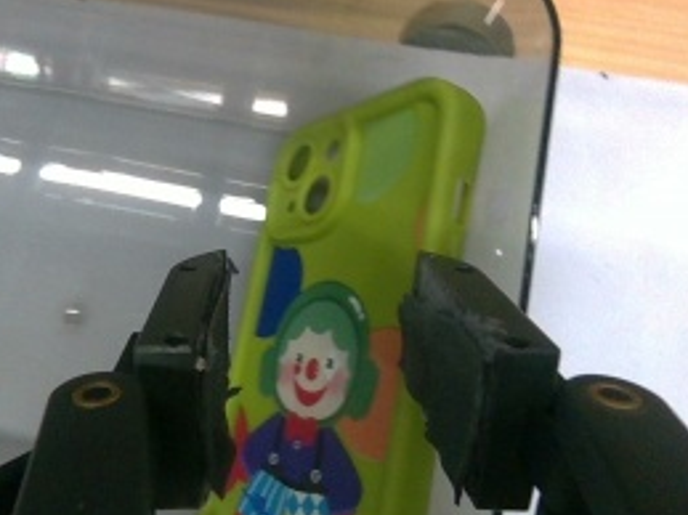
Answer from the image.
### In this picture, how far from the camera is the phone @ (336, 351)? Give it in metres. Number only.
0.151

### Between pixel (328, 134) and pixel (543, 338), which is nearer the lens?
pixel (543, 338)

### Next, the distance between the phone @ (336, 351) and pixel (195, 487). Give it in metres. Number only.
0.078

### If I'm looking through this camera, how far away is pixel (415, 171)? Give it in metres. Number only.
0.146

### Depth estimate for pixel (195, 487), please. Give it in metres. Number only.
0.074

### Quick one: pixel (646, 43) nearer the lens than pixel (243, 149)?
no

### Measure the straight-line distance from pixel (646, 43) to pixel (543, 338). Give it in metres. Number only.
0.224

